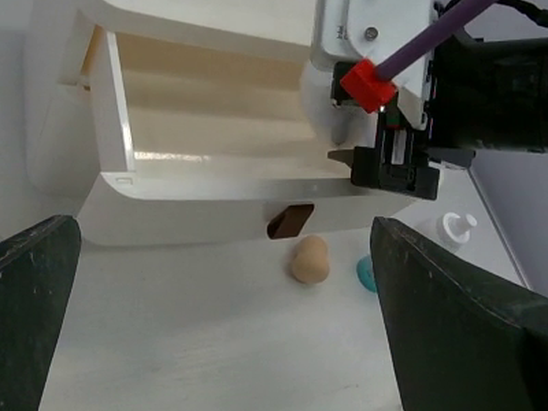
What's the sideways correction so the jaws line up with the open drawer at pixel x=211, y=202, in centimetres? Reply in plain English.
To line the gripper up with the open drawer at pixel x=211, y=202, it needs to move 1.3 centimetres left.
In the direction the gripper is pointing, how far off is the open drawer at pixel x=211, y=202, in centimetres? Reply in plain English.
The forward offset of the open drawer at pixel x=211, y=202 from the gripper's fingertips along the gripper's axis is 10.2 centimetres.
